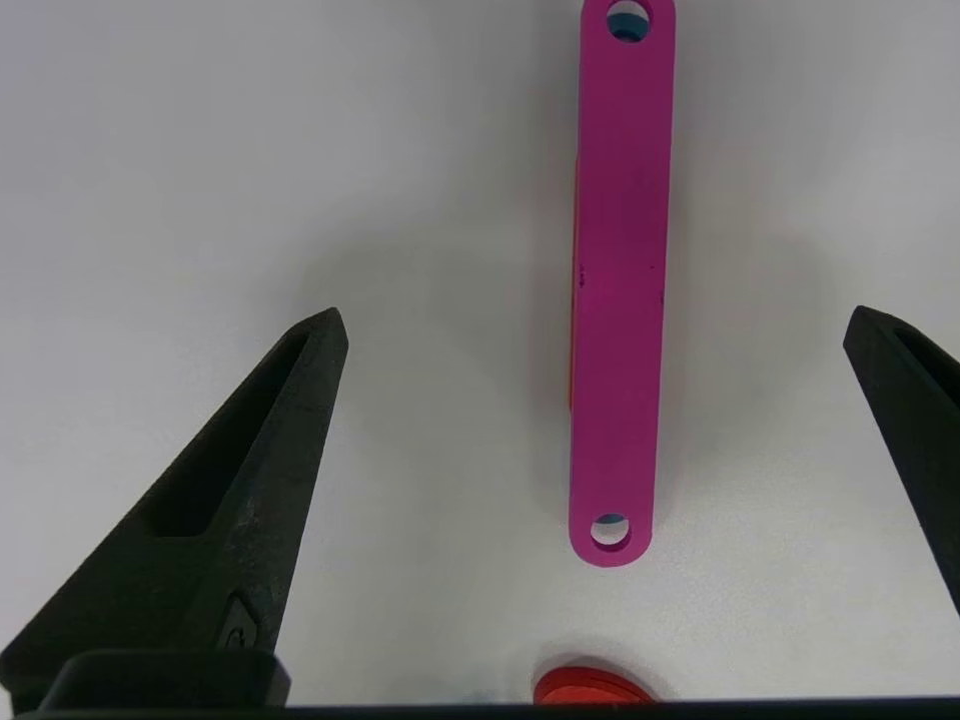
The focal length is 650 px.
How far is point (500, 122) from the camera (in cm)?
14.9
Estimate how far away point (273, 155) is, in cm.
14.7
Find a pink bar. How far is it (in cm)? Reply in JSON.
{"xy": [627, 68], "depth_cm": 13.6}
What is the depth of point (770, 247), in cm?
15.7
